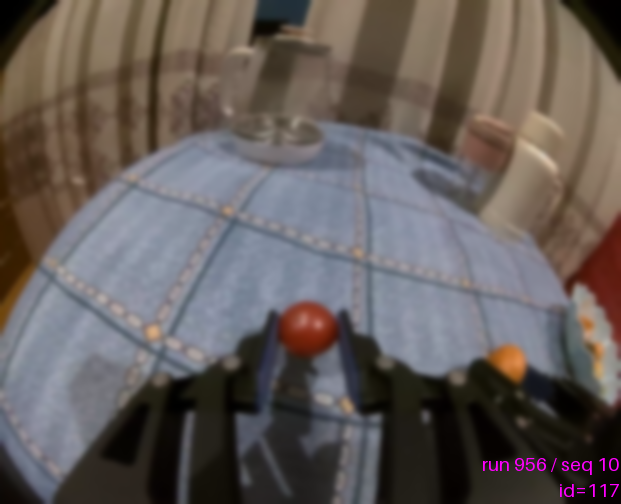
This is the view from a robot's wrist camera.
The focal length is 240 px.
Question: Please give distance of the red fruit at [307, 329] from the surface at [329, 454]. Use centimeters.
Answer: 7.4 cm

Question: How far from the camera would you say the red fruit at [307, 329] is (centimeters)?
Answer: 10.7 cm

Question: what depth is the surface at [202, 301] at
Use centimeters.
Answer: 14.7 cm

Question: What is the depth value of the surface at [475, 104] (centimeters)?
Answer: 34.3 cm

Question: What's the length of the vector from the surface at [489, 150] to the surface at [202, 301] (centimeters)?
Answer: 43.2 cm

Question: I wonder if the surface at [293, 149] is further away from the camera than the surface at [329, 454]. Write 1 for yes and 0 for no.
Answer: 1

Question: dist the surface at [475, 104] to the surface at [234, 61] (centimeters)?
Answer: 48.8 cm

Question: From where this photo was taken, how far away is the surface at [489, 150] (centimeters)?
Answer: 27.3 cm

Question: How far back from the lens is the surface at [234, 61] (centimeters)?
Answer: 27.5 cm

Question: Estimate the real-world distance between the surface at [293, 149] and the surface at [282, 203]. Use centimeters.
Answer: 12.0 cm

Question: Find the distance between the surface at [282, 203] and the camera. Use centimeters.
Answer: 24.3 cm

